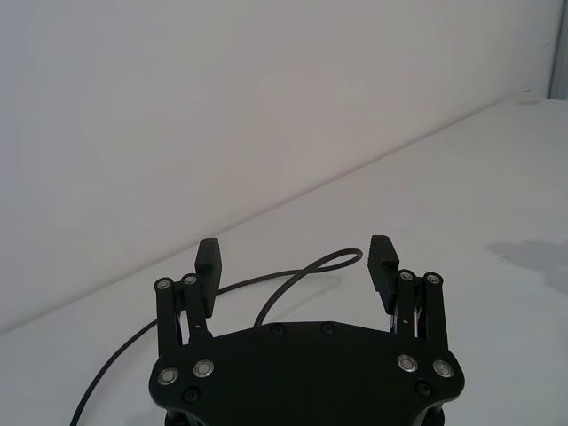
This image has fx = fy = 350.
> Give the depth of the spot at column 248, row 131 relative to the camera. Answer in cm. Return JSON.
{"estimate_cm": 46}
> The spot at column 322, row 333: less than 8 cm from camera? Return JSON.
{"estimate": false}
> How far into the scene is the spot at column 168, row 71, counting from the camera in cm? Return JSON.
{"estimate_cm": 39}
